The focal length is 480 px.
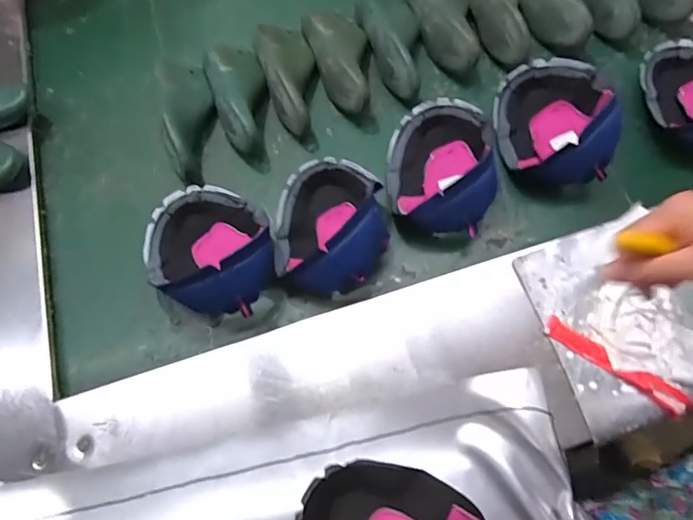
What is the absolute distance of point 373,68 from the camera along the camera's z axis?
78.7 cm

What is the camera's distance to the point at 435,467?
0.56 m

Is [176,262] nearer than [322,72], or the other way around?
[176,262]

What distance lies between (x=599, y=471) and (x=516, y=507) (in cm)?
27.3

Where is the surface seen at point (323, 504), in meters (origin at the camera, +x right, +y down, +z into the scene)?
(-0.025, 0.264, 0.521)

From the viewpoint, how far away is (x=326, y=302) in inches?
26.08

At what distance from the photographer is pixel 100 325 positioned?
0.68 meters

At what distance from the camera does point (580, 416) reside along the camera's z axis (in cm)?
57.0

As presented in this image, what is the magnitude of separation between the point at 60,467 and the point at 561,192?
0.76 metres

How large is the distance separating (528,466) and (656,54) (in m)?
0.67

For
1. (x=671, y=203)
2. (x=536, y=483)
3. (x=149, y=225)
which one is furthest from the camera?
(x=149, y=225)

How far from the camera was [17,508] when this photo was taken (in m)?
0.55

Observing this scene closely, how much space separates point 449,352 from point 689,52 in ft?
2.05

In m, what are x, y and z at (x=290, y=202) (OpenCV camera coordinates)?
(-0.082, -0.084, 0.701)

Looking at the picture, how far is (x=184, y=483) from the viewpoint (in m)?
0.56

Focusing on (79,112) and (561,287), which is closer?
(561,287)

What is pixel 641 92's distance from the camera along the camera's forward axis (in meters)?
0.73

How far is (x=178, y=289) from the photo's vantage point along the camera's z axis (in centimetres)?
59.1

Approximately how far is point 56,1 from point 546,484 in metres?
1.07

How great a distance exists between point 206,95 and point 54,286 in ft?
1.16

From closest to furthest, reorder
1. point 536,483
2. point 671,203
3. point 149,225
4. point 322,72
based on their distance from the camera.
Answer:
point 671,203, point 536,483, point 149,225, point 322,72

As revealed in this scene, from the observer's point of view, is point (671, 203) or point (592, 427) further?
point (592, 427)

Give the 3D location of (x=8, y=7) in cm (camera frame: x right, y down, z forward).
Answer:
(-58.5, -43.7, 83.3)
